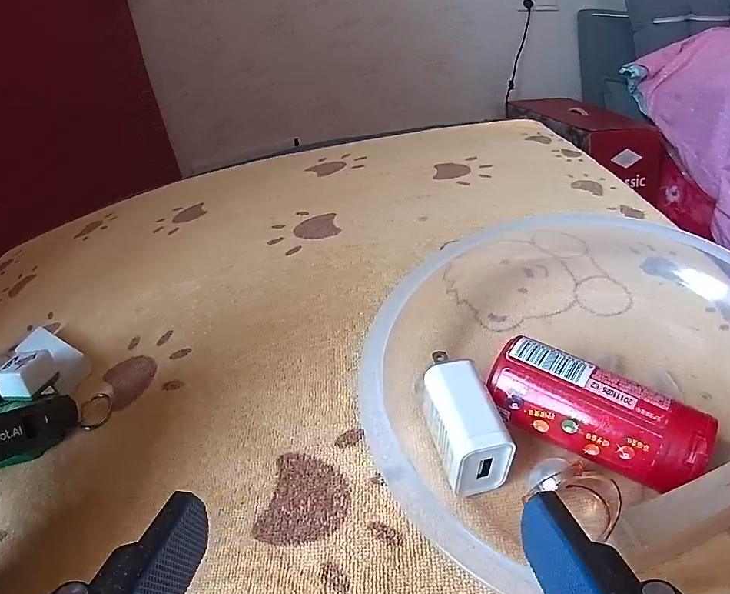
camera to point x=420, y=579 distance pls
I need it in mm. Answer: Somewhere near 138 millimetres.
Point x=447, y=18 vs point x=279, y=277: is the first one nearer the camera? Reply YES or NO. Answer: NO.
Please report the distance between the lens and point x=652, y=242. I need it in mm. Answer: Point x=652, y=242 sits about 236 millimetres away.
